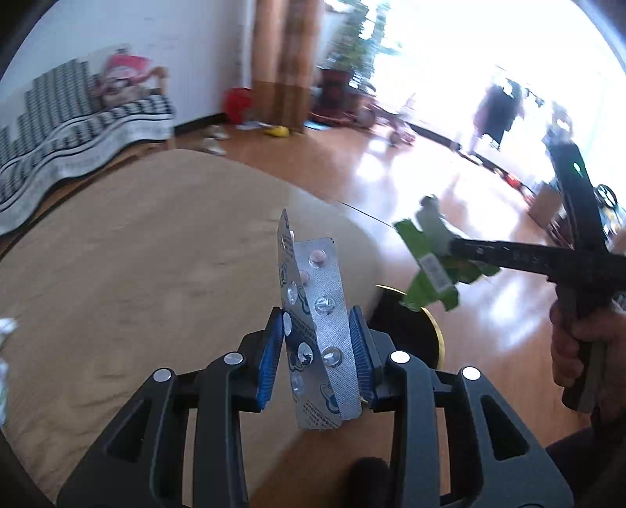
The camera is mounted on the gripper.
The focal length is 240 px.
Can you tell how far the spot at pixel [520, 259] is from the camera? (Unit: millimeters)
Approx. 126 millimeters
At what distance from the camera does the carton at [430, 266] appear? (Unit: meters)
Approx. 0.213 meters
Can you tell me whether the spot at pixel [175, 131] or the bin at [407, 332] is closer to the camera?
The bin at [407, 332]
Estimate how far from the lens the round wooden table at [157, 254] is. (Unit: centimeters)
Approx. 22.5 centimeters
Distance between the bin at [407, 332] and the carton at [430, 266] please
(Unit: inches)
Approx. 13.6 inches
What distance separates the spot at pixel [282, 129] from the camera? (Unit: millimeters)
Approx. 1743 millimeters
